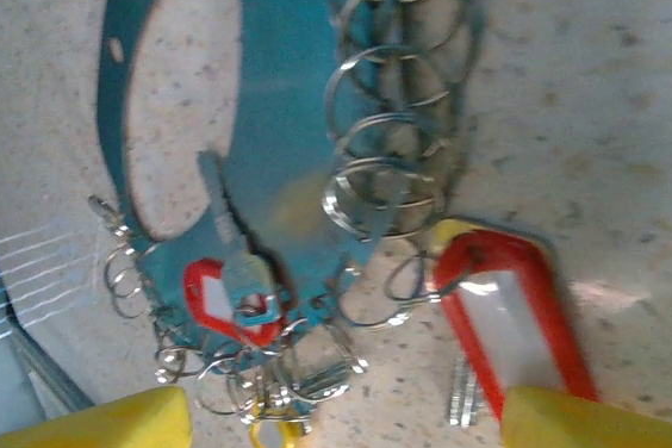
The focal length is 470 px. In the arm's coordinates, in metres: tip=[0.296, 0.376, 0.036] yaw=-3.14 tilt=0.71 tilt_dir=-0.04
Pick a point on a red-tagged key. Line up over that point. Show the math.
Red-tagged key: at (504, 315)
Spot straight below the gripper: (414, 347)
Offset right in the picture ≈ 0.020 m
Offset up in the picture ≈ 0.020 m
Picture right, in the arm's axes = (cos(yaw), sin(yaw)) = (cos(-3.14), sin(-3.14)) = (-1.000, -0.002)
Picture up, in the arm's axes = (-sin(yaw), cos(yaw)) = (0.002, -1.000)
Move = offset right × picture right + offset up × picture up = 0.020 × (-1.000, -0.002) + 0.020 × (0.002, -1.000) = (-0.020, -0.020) m
Goal = tip + move = (0.296, 0.376) + (-0.020, -0.020) = (0.276, 0.356) m
Distance to move = √((-0.020)² + (-0.020)²) = 0.028 m
Lined up before moving (within 0.02 m)? 0.028 ≥ 0.02, so no
